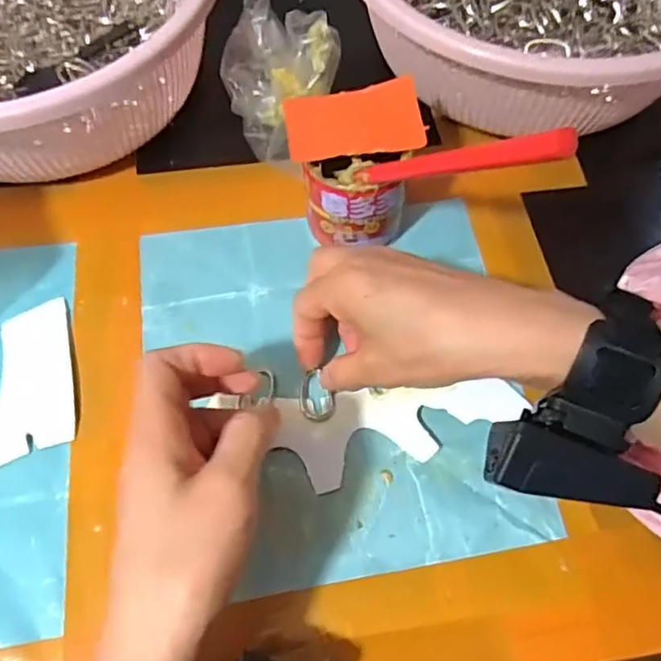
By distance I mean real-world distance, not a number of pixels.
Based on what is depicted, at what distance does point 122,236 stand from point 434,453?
25.4 centimetres

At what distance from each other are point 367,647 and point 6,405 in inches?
9.52

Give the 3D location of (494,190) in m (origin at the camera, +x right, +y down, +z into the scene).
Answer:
(0.114, -0.097, 0.427)

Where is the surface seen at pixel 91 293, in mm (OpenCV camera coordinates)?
(-155, -24, 400)

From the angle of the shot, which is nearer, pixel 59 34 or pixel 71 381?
pixel 71 381

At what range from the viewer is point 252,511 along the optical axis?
0.786ft

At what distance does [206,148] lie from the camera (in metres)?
0.458

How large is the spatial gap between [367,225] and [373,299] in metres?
0.108

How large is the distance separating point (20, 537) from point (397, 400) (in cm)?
21.8

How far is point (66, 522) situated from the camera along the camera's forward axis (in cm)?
33.1

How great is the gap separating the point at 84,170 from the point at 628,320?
37.6cm

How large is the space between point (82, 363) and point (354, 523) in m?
0.189

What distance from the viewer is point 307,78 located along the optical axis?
1.401 feet

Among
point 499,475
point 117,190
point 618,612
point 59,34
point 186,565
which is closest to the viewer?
point 186,565

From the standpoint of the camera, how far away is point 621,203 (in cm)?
56.4

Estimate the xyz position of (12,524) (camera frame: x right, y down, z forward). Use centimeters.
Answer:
(-17.2, 10.5, 33.3)

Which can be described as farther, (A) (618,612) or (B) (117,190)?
(B) (117,190)

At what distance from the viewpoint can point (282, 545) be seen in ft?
1.058

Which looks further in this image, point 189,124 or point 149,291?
point 189,124

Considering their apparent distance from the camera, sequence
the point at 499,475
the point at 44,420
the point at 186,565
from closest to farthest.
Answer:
the point at 186,565
the point at 499,475
the point at 44,420

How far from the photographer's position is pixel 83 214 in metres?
0.430

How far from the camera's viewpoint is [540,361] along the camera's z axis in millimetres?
257

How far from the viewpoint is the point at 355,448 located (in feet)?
1.142
